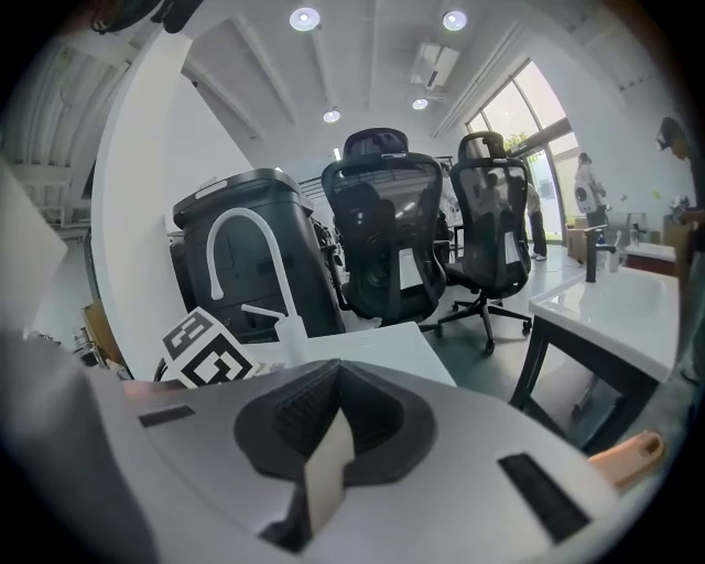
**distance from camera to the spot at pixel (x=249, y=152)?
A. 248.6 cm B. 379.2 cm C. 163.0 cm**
B

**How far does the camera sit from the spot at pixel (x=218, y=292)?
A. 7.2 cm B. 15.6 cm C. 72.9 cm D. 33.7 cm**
D

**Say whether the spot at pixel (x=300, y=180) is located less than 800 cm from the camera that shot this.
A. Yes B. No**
A

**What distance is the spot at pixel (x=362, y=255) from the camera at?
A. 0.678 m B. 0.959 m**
A

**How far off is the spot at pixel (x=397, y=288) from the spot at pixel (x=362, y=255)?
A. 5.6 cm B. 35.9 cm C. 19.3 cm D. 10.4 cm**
C

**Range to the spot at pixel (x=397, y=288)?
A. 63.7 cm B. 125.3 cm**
A

